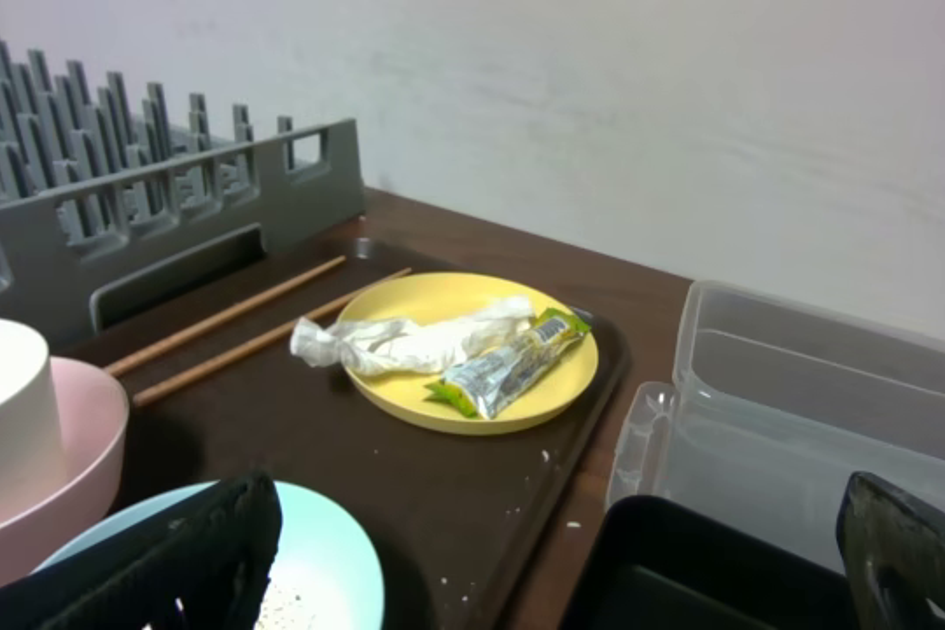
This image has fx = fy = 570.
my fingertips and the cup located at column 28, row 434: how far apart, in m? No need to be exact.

0.23 meters

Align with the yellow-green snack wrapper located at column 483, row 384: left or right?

Left

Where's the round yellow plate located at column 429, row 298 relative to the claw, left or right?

Left

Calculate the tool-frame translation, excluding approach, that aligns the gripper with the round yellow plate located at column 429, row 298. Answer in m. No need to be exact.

0.10 meters left; 0.11 meters down

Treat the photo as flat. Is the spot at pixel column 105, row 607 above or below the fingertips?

Below

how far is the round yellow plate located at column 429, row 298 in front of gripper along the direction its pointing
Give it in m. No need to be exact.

0.35 meters

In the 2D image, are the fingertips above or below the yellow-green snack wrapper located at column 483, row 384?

Below

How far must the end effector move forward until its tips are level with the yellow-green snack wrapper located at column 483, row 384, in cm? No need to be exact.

24 centimeters

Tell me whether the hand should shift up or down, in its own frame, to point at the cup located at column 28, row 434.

Down

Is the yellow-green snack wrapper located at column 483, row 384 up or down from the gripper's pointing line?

Down

